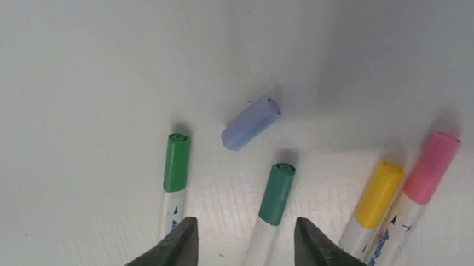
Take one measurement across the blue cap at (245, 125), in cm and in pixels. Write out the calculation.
Real size ≈ 3.4 cm
Endpoints: (223, 144), (275, 102)
Apparent size = sqrt((275 - 223)^2 + (144 - 102)^2) = 67 px
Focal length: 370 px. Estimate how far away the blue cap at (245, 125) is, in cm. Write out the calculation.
Distance from the camera = focal length * real size / apparent size = 370 * 3.4 / 67 = 18.8 cm
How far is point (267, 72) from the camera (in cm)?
16.7
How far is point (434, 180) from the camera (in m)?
0.154
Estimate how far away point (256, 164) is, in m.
0.188
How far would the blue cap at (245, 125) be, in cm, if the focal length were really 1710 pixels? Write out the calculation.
Distance from the camera = focal length * real size / apparent size = 1710 * 3.4 / 67 = 86.8 cm
